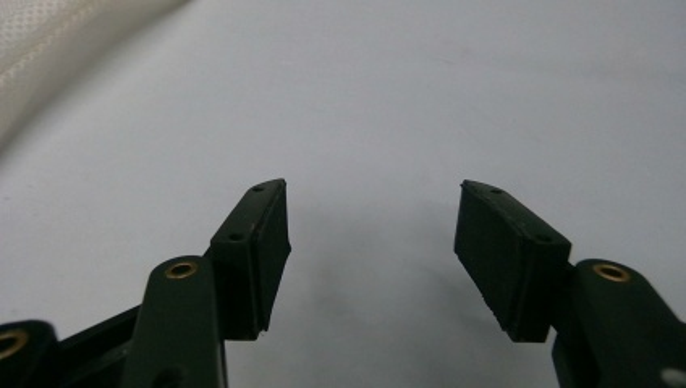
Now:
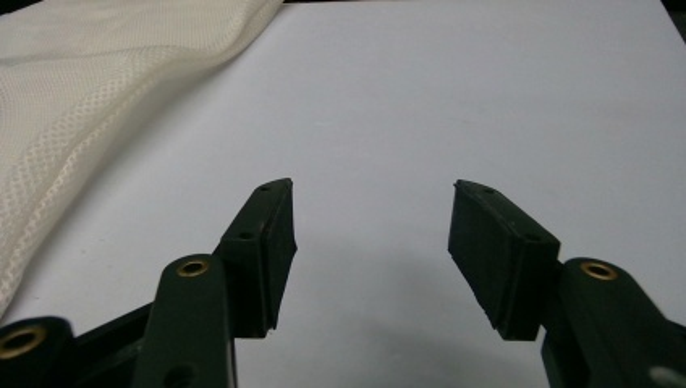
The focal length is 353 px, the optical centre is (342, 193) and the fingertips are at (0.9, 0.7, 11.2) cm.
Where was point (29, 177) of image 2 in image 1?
out of view
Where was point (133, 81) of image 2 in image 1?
[67, 5]
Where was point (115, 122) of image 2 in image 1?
[46, 52]
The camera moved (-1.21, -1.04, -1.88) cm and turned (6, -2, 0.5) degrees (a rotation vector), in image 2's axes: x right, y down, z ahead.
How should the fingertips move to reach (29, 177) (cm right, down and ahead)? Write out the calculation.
Match in image 1: out of view, so can't triangulate
Depth ≈ 19.6 cm
Right of the camera = (x - centre x) × depth / focal length = (29 - 342) × 19.6 / 353 = -17.4 cm
Down from the camera = (y - centre y) × depth / focal length = (177 - 193) × 19.6 / 353 = -0.9 cm
Offset = (right, down, depth) - fingertips = (-17.4, -0.9, 19.6) - (0.9, 0.7, 11.2) = (-18.3, -1.6, 8.4) cm
Between the fingers? no
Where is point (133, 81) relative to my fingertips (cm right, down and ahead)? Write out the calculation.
Match in image 1: (67, 5)
Lens distortion: small
Corrected for the turn = (67, 5) rotated by (-6, 2, -0.5) degrees = (97, 56)
Disparity in x = 97 - 133 = -36 px
Pixels from centre = 97 - 342 = -245 px
Depth = (focal length × move right - pixels from centre × move ahead) / disparity = (353 × (-1.21) - (-245) × (-1.88)) / (-36) = (-427.13 - 460.6) / (-36) = -887.73 / (-36) = 24.7 cm
Right of the camera ≈ -14.8 cm
Down from the camera ≈ -7.9 cm
Offset = (right, down, depth) - fingertips = (-14.8, -7.9, 24.7) - (0.9, 0.7, 11.2) = (-15.7, -8.6, 13.5) cm
Between the fingers? no
